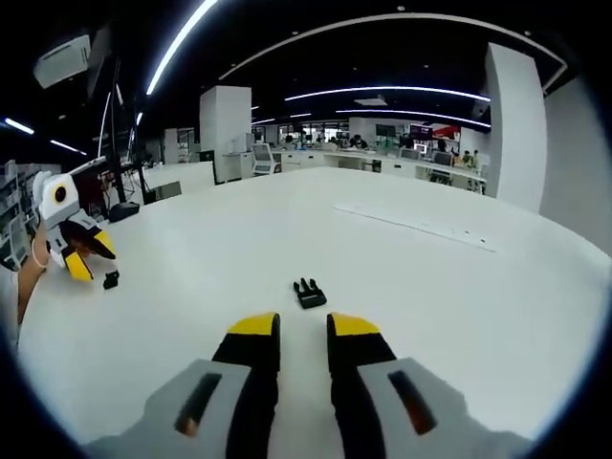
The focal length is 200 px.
Question: Measure how far pixel (177, 326) and pixel (418, 137) are from each other. Give it in millimetres.
Answer: about 5506 mm

Question: how far away is pixel (448, 316) from the camera in this shot
Give it in millimetres.
Answer: about 119 mm

Question: Work out how far pixel (177, 326) is from the camera's viewpoint. Give it in millimetres.
Answer: about 115 mm

Question: What's the depth of pixel (284, 183) in this frame? Give it in millimetres.
Answer: about 592 mm

